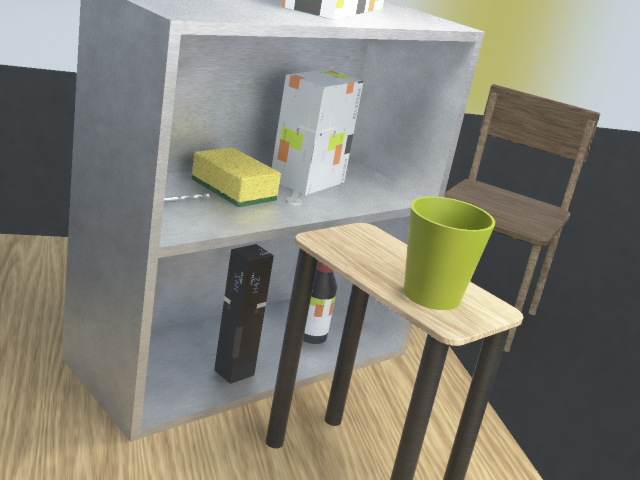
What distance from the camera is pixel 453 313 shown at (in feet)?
2.863

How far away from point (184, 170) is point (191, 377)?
0.969ft

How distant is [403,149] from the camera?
1283mm

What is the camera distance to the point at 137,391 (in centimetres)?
102.0

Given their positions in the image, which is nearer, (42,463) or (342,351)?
(42,463)

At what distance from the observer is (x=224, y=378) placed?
1.185 metres

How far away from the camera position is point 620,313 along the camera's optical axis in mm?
3517

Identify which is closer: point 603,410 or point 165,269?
point 165,269

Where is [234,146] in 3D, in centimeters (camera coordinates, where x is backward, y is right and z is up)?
(-122.5, -12.7, 13.8)

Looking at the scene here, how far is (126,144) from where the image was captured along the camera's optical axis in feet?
3.109

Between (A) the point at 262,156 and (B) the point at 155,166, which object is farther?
(A) the point at 262,156

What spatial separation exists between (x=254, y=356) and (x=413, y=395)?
0.373 m

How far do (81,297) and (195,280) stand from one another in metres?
0.221

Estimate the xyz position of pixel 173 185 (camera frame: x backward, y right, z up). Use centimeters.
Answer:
(-113.2, -20.0, 7.5)

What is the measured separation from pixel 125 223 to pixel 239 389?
1.057ft

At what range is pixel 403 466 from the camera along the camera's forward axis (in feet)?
2.942

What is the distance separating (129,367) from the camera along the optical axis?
3.349ft
